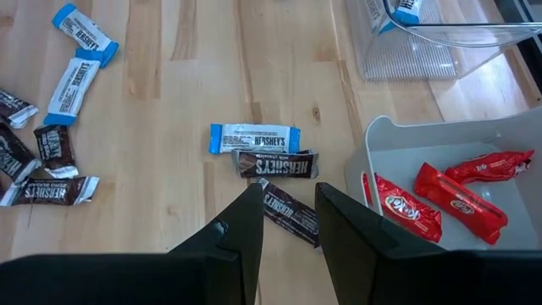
Suppose someone pokes the red candy at pixel 411,213 so it slides left in the picture; does it go away from the centre or toward the centre of the frame?
toward the centre

If the robot's rightward approach in the camera view was meant to end in line with the red wrapper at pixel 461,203, which error did it make, overshot or stopped short?
stopped short

Of the gripper's left or right sides in the wrist camera view, which one lacks the red wrapper?
left

